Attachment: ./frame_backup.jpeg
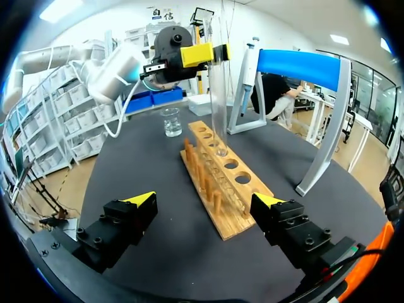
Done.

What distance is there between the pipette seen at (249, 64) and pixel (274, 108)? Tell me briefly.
Close to 136.3 centimeters.

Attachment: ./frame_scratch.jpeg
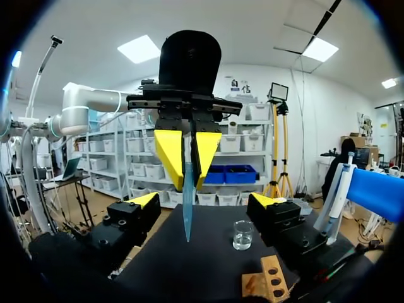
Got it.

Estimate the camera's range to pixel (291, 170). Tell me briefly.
207.2 centimeters or so.

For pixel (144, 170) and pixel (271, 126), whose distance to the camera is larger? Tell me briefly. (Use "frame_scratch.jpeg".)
Pixel (144, 170), I'd say.

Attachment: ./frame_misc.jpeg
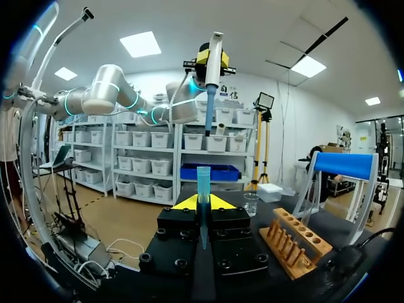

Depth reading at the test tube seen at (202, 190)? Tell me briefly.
10.2 centimeters or so.

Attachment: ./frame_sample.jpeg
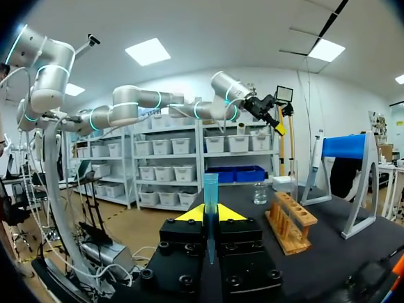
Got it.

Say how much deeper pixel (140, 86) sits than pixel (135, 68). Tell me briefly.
The gap is 58.3 centimeters.

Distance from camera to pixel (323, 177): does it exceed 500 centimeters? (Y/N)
N.

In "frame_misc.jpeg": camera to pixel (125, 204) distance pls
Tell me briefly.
The camera is 177.5 centimeters from pixel (125, 204).

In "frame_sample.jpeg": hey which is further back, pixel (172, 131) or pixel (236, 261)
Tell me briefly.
My answer is pixel (172, 131).

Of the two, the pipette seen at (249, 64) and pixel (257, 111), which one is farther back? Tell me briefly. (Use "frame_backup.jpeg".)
That's pixel (257, 111).

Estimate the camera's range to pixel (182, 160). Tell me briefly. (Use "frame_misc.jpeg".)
It's roughly 245.3 centimeters from the lens.

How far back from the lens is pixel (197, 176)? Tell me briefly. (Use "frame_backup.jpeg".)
Around 25.7 centimeters.

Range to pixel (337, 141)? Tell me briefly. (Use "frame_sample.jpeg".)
About 31.6 centimeters.

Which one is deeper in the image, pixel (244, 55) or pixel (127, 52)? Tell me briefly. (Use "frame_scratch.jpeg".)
It's pixel (244, 55).

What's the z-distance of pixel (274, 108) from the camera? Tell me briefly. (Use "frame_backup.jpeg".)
Pixel (274, 108) sits about 139.8 centimeters away.

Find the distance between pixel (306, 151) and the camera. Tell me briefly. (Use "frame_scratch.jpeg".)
Estimated at 202.1 centimeters.

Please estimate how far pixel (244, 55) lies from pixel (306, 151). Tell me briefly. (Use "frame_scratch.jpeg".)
Estimated: 211.5 centimeters.

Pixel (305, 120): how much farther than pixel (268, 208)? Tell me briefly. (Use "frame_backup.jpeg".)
218.6 centimeters farther.

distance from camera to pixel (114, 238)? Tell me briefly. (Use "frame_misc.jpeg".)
Approximately 93.3 centimeters.

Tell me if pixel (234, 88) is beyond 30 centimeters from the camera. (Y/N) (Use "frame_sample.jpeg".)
Y.

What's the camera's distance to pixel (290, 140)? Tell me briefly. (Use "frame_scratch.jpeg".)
The camera is 207.8 centimeters from pixel (290, 140).

